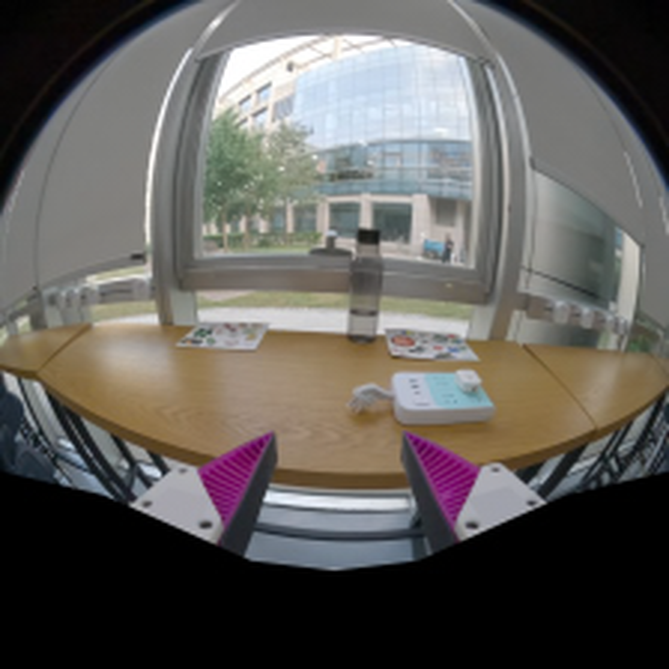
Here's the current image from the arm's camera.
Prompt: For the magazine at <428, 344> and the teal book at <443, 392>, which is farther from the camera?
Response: the magazine

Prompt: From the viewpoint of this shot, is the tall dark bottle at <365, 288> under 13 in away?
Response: no

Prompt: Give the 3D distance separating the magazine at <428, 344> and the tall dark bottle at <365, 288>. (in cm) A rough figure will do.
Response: 20 cm

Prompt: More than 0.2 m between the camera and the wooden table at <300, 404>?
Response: yes

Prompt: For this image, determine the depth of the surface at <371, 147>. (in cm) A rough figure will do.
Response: 57 cm

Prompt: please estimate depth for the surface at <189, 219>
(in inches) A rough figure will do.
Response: 25 in

